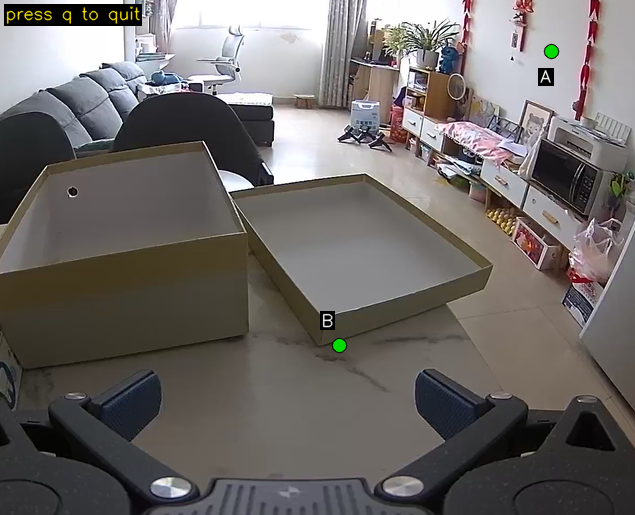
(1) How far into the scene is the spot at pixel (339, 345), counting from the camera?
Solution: approximately 0.38 meters
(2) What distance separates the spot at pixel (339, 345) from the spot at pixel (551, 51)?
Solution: approximately 2.55 meters
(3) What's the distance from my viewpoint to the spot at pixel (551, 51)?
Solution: approximately 1.93 meters
